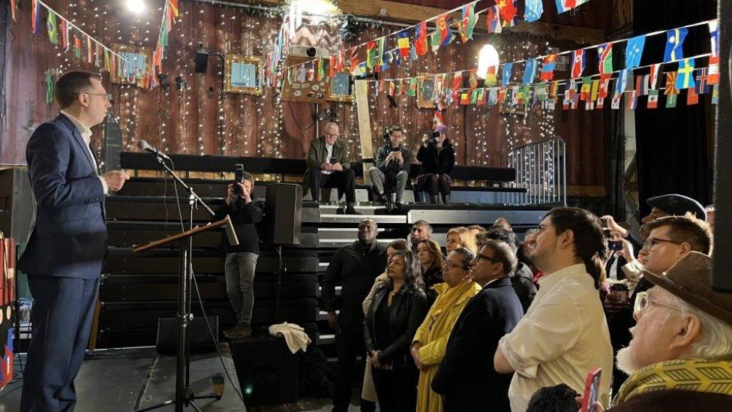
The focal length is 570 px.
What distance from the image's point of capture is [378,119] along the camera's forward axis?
1161 centimetres

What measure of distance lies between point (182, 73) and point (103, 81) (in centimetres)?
136

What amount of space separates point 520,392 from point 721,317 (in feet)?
4.13

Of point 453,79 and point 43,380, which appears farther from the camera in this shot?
point 453,79

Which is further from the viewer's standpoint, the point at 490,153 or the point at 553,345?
the point at 490,153

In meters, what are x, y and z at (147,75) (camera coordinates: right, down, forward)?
(-3.80, -2.27, 9.99)

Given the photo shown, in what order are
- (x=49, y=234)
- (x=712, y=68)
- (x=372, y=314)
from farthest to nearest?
(x=712, y=68) → (x=372, y=314) → (x=49, y=234)

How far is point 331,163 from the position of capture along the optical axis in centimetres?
874

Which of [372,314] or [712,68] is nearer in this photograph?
[372,314]

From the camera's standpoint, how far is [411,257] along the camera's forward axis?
434 centimetres

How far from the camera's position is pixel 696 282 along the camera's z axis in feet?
3.59

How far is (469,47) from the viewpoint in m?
12.1

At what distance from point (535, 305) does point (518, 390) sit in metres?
0.34

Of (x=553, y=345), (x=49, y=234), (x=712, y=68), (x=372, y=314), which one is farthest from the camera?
(x=712, y=68)

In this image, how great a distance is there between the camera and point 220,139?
35.0 feet

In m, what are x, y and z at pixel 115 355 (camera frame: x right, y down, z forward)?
(-2.30, 1.37, 5.26)

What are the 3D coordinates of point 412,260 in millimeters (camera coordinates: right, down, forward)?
(347, 407, 4324)

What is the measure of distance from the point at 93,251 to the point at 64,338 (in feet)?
1.30

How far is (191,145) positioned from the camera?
34.5 ft

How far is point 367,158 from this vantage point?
404 inches

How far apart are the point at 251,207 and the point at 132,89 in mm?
5357

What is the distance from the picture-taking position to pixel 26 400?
7.88 ft

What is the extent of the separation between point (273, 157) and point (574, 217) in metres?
8.70
